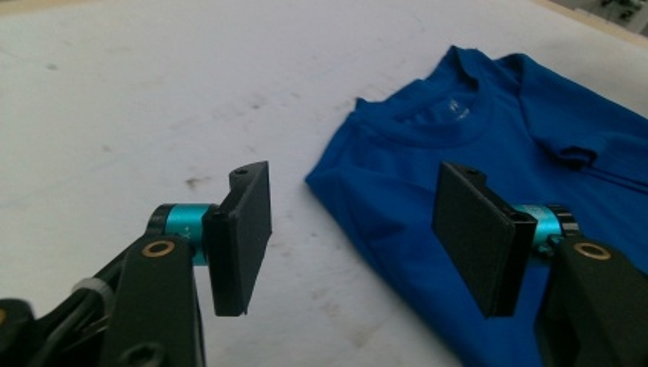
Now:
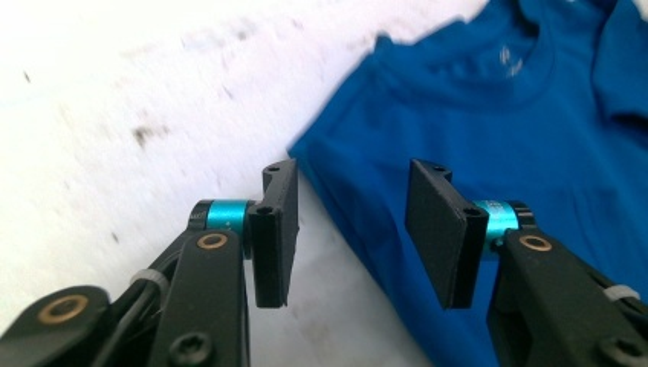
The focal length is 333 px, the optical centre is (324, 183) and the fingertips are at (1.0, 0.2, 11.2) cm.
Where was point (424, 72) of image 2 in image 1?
[393, 122]
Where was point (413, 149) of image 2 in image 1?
[391, 180]
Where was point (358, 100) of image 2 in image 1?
[347, 147]
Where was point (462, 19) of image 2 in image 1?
[419, 80]
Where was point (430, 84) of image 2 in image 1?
[399, 132]
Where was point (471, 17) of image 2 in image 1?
[426, 77]
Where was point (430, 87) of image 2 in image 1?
[399, 134]
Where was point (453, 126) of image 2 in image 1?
[419, 160]
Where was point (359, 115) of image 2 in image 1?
[348, 159]
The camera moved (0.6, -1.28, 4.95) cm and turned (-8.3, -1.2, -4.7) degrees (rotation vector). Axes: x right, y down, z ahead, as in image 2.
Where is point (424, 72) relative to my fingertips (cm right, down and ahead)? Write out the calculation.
Match in image 1: (393, 122)
Lens distortion: small
Corrected for the turn = (393, 122) rotated by (8.3, 1.2, 4.7) degrees = (410, 77)
Disparity in x = 410 − 424 = -14 px
Pixels from centre = 410 − 324 = 86 px
Depth = (focal length × move right − pixels from centre × move ahead) ÷ disparity = (333 × 0.6 − 86 × 4.95) ÷ (-14) = (199.8 − 425.7) ÷ (-14) = -225.9 ÷ (-14) = 16.1 cm
Right of the camera = (x − centre x) × depth ÷ focal length = (424 − 324) × 16.1 ÷ 333 = 4.8 cm
Down from the camera = (y − centre y) × depth ÷ focal length = (72 − 183) × 16.1 ÷ 333 = -5.4 cm
Offset = (right, down, depth) − fingertips = (4.8, -5.4, 16.1) − (1.0, 0.2, 11.2) = (3.8, -5.6, 4.9) cm
Between the fingers? no
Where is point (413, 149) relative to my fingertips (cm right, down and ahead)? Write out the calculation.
Match in image 1: (391, 180)
Lens distortion: small, but the shift is too small to rely on once the turn is undone
Depth ≈ 14.7 cm
Right of the camera = (x − centre x) × depth ÷ focal length = (413 − 324) × 14.7 ÷ 333 = 3.9 cm
Down from the camera = (y − centre y) × depth ÷ focal length = (149 − 183) × 14.7 ÷ 333 = -1.5 cm
Offset = (right, down, depth) − fingertips = (3.9, -1.5, 14.7) − (1.0, 0.2, 11.2) = (2.9, -1.7, 3.5) cm
Between the fingers? no
